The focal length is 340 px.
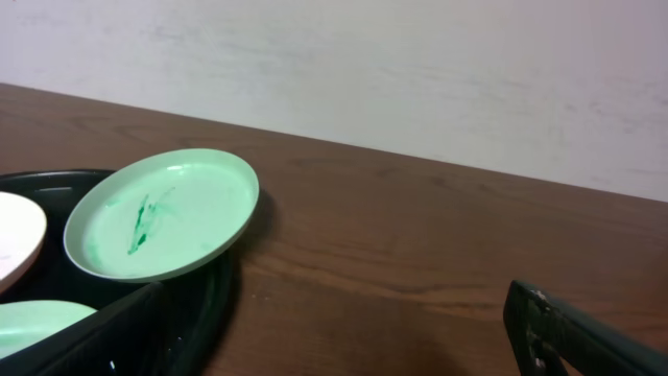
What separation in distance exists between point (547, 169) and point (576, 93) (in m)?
0.133

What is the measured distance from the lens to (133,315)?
78 mm

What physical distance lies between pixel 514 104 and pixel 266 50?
412 mm

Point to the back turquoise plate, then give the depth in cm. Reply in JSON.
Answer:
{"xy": [162, 213], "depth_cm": 35.4}

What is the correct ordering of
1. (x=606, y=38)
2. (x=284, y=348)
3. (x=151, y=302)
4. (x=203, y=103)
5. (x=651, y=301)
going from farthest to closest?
(x=203, y=103) > (x=606, y=38) > (x=651, y=301) > (x=284, y=348) > (x=151, y=302)

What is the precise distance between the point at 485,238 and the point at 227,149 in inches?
15.75

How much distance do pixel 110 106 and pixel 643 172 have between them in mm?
962

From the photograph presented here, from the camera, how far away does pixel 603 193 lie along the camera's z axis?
57.9cm

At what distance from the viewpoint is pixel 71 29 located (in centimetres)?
59.4

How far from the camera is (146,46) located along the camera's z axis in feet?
1.922

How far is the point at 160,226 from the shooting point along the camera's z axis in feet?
1.115

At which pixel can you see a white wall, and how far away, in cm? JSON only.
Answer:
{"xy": [418, 73], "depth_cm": 54.2}

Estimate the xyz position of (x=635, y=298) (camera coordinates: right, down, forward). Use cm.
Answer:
(32.8, 12.0, 36.2)

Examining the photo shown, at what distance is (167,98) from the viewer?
2.070 ft

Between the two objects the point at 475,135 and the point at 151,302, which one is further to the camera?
the point at 475,135

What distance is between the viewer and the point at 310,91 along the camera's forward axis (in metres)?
0.582

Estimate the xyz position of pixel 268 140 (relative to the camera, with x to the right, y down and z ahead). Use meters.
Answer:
(-0.109, -0.081, 0.595)

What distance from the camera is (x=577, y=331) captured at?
0.227 feet
